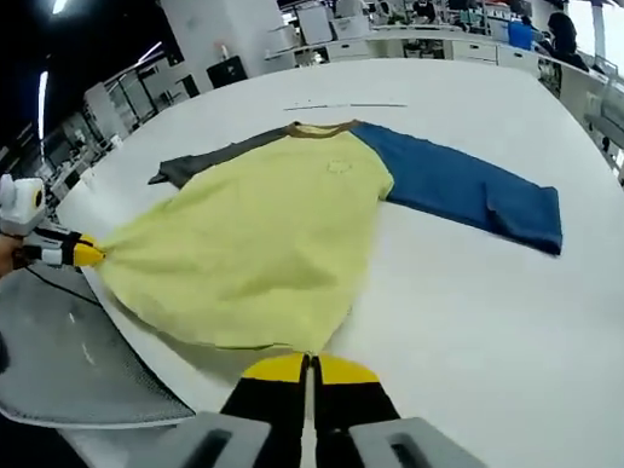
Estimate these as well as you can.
Is the spot at pixel (376,365) nearer to the camera than the spot at pixel (119,116), or the other way round? Going with the spot at pixel (376,365).
Is the spot at pixel (333,244) nearer to the camera than the spot at pixel (266,296), or the other way round? Going with the spot at pixel (266,296).
Is the spot at pixel (344,258) nearer to the camera than the spot at pixel (383,26), or the other way round? Going with the spot at pixel (344,258).
